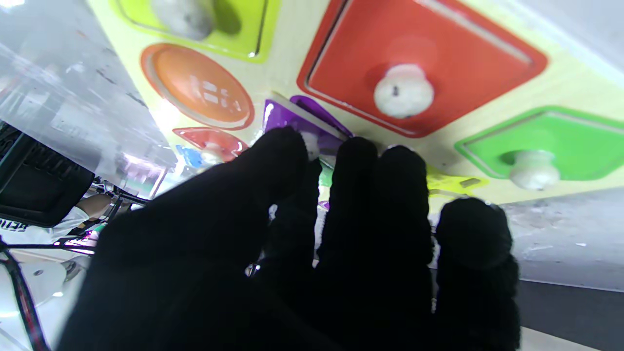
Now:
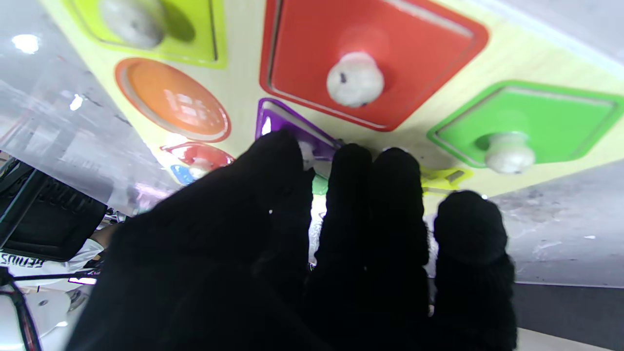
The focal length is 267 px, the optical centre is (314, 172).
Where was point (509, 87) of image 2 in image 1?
[551, 111]
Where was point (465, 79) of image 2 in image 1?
[510, 100]
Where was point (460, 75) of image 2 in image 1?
[506, 96]
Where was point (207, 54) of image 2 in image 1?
[248, 48]
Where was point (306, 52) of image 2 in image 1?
[355, 58]
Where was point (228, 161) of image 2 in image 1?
[239, 148]
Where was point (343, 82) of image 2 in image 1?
[395, 95]
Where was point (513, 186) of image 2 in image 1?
[525, 197]
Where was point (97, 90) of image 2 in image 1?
[114, 69]
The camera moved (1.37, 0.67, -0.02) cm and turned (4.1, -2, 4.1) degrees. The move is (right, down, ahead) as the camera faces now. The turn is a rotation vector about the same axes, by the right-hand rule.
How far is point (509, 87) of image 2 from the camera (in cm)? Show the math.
Match in image 1: (551, 111)
Lens distortion: small
Without the rotation = (551, 111) rotated by (-4.1, 2, -4.1) degrees = (560, 112)
Disparity in x = 560 - 509 = 51 px
Pixels from centre = 560 - 314 = 246 px
Depth = (focal length × move right - pixels from centre × move ahead) / disparity = (267 × 1.37 - 246 × (-0.02)) / 51 = (365.79 - (-4.92)) / 51 = 370.71 / 51 = 7.3 cm
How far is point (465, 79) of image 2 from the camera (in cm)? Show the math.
Match in image 1: (510, 100)
Lens distortion: small
Without the rotation = (510, 100) rotated by (-4.1, 2, -4.1) degrees = (516, 104)
Disparity in x = 516 - 465 = 51 px
Pixels from centre = 516 - 314 = 202 px
Depth = (focal length × move right - pixels from centre × move ahead) / disparity = (267 × 1.37 - 202 × (-0.02)) / 51 = (365.79 - (-4.04)) / 51 = 369.83 / 51 = 7.3 cm
